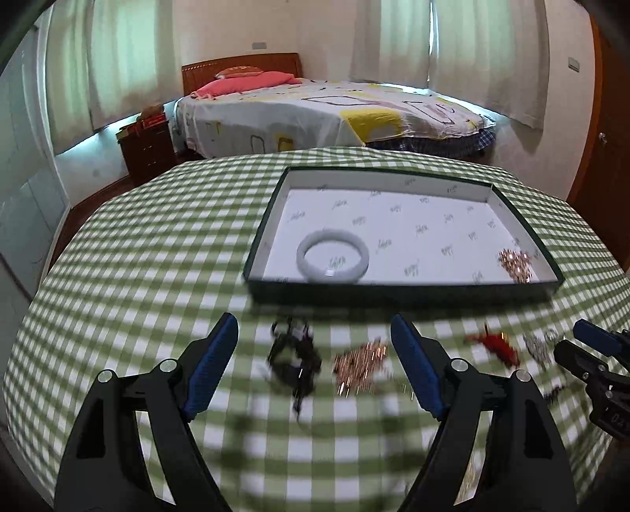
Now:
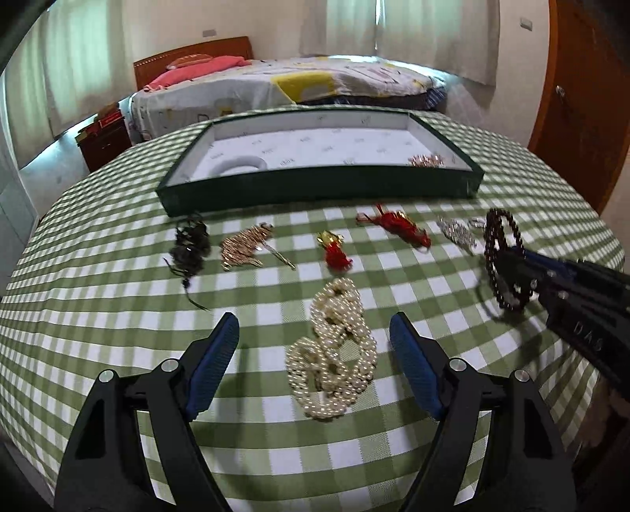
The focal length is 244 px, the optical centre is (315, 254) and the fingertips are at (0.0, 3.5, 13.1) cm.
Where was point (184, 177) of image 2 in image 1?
[266, 248]
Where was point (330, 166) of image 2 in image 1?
[445, 285]
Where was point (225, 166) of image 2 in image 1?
[314, 239]
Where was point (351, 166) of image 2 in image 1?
[464, 285]
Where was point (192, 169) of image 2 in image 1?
[273, 234]
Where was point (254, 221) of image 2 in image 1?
[365, 332]
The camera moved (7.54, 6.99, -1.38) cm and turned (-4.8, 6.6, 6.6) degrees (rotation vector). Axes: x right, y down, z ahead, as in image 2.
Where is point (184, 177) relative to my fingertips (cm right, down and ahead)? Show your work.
Match in image 1: (266, 248)
Lens distortion: too large to triangulate
Depth by eye: about 24.3 cm
Right of the camera: about -15.2 cm
Down from the camera: about -8.9 cm
From the fingertips = (right, down, depth) - fingertips = (-15.2, -8.9, 24.3) - (0.0, 3.5, 13.1) = (-15.2, -12.4, 11.2) cm
Would the fingertips close on that exact spot? no
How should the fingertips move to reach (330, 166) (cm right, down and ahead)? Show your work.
Match in image 1: (445, 285)
Lens distortion: too large to triangulate
Depth by eye: about 19.0 cm
Right of the camera: about 1.2 cm
Down from the camera: about -7.2 cm
From the fingertips = (right, down, depth) - fingertips = (1.2, -7.2, 19.0) - (0.0, 3.5, 13.1) = (1.2, -10.7, 5.9) cm
Would the fingertips close on that exact spot? no
